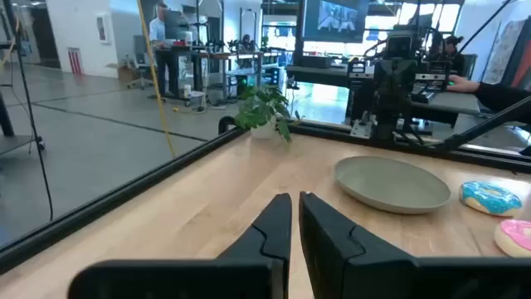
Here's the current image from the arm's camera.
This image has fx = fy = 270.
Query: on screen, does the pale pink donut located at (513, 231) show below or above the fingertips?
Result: below
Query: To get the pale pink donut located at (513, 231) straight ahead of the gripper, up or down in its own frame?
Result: down
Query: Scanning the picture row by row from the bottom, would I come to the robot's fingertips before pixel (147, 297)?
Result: no
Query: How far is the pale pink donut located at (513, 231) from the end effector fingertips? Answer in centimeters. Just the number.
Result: 39.5
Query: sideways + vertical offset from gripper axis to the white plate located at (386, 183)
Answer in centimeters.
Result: 21.1 right, 17.1 down
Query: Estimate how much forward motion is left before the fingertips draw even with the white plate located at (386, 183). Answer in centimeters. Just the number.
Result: 35.6
